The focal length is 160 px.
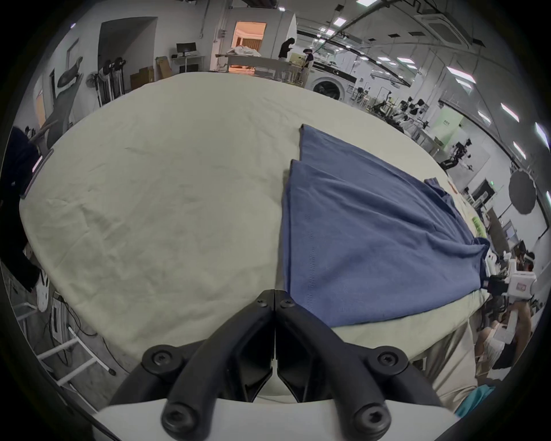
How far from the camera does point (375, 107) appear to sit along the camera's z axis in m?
5.873

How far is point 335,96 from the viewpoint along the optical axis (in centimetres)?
162.7

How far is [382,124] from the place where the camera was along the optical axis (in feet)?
2.402

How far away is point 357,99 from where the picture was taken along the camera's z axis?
6.296 m
